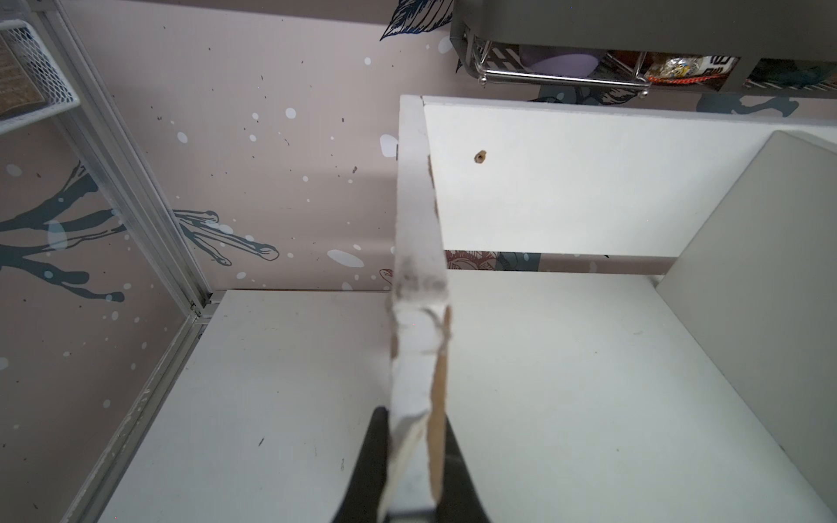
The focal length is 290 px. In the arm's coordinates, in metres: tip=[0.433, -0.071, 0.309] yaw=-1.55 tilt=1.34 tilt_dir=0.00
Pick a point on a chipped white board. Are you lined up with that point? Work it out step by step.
Chipped white board: pixel (591, 180)
Where the gripper would land, going straight down: (413, 421)
Offset right in the image: about 0.091 m
Offset up in the image: about 0.101 m
Image right, in the arm's axes = (cos(yaw), sin(yaw)) = (cos(-1.55), sin(-1.55)) = (0.021, -1.000)
Image up, in the arm's axes = (-sin(yaw), cos(yaw)) = (1.000, 0.021)
Move = offset right * image right + offset up * image up = 0.091 * (0.021, -1.000) + 0.101 * (1.000, 0.021) = (0.103, -0.089) m
New position = tip + move = (0.433, -0.071) + (0.103, -0.089) = (0.536, -0.160) m
Length of the move = sqrt(0.103^2 + (-0.089)^2) = 0.136 m
Lined up (within 0.02 m)? 0.136 >= 0.02, so no
